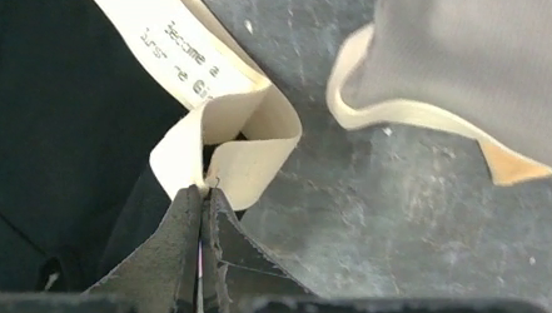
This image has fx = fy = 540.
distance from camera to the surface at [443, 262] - 25.2cm
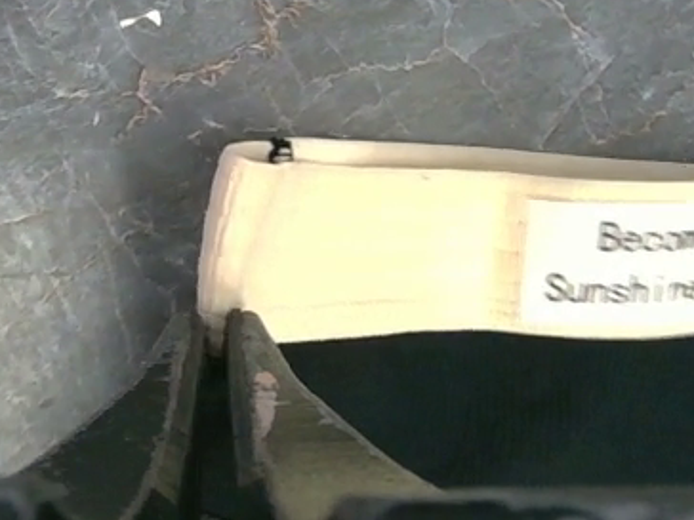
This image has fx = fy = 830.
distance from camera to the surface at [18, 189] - 17.2cm
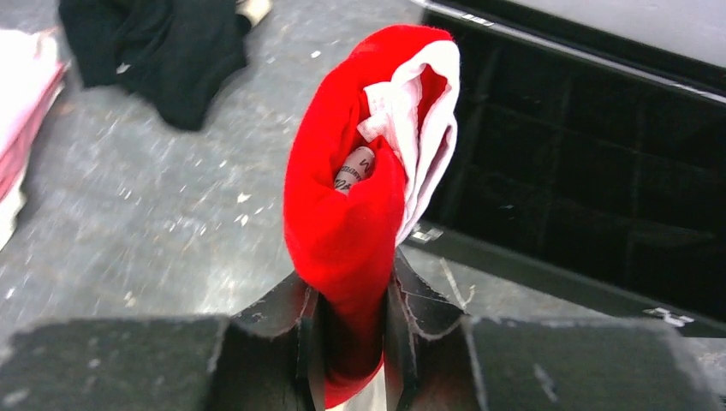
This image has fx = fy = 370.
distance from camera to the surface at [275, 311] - 7.9cm
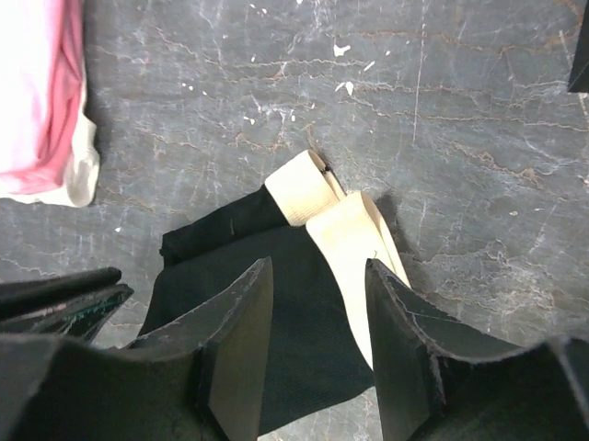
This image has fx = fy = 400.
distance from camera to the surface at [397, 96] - 23.5cm
